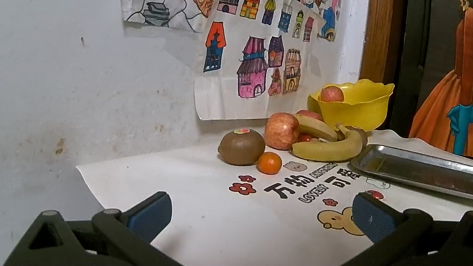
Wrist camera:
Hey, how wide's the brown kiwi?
I'd say 0.067 m.
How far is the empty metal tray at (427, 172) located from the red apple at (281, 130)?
About 0.292 m.
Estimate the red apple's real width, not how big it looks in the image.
Around 0.063 m, I'd say.
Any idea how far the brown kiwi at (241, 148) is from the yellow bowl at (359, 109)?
I'd say 0.356 m.
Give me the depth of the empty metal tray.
Close to 0.463 m.
